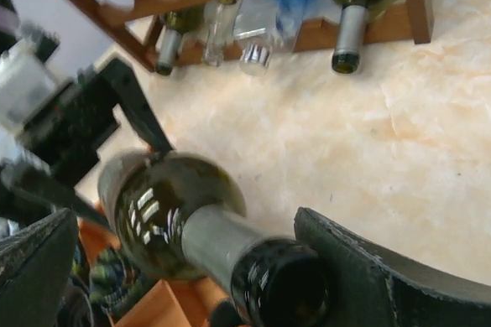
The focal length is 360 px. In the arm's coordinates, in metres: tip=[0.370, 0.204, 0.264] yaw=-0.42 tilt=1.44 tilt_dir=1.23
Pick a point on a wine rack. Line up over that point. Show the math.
Wine rack: at (404, 24)
Where the gripper would land: (332, 307)
Offset right in the image ~ 0.134 m
Offset up in the image ~ 0.264 m
Image right, in the arm's axes = (cos(yaw), sin(yaw)) = (cos(-0.42), sin(-0.42)) = (0.913, -0.408)
Image up, in the arm's axes = (-sin(yaw), cos(yaw)) = (0.408, 0.913)
Move = offset right * image right + offset up * image up = 0.134 * (0.913, -0.408) + 0.264 * (0.408, 0.913) = (0.230, 0.186) m
Goal = tip + move = (0.370, 0.204) + (0.230, 0.186) = (0.600, 0.390) m
Distance to move = sqrt(0.230**2 + 0.186**2) = 0.296 m
Lined up before the move (within 0.02 m)? 0.296 >= 0.02, so no
